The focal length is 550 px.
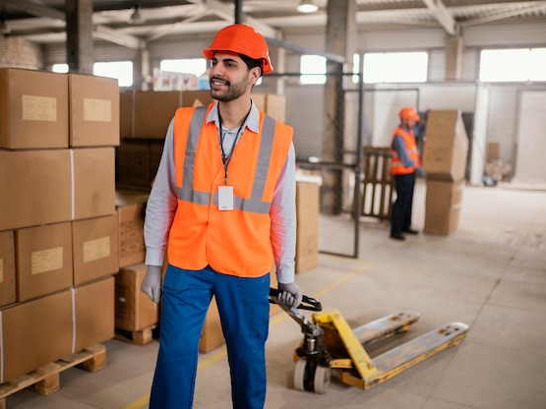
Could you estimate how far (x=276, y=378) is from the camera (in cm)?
382

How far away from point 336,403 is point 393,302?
2229 mm

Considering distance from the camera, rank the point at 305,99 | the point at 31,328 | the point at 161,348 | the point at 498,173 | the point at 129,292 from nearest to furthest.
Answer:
the point at 161,348
the point at 31,328
the point at 129,292
the point at 498,173
the point at 305,99

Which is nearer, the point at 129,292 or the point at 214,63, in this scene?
the point at 214,63

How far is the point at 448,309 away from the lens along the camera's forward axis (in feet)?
17.6

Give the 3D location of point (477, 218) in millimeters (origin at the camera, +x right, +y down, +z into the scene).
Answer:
(3887, 271, 10477)

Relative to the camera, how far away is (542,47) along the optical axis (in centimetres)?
1692

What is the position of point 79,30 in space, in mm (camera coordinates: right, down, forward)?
(-4053, -3632, 11603)

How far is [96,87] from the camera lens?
3.69m

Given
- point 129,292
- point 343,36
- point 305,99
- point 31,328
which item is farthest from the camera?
point 305,99

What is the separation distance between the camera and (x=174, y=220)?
2648 mm

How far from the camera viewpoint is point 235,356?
2623mm

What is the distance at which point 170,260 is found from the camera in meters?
2.58

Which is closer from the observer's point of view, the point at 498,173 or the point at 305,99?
the point at 498,173

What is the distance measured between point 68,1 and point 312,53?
7.30 m

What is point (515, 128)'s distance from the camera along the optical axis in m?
16.5

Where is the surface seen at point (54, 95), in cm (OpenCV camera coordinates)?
(-134, -67, 341)

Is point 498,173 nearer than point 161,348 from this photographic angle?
No

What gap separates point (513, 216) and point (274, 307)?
7456 mm

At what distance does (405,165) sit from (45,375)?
20.2 feet

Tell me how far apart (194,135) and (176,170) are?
7.3 inches

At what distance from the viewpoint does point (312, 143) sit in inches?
811

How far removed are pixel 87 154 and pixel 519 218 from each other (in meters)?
9.19
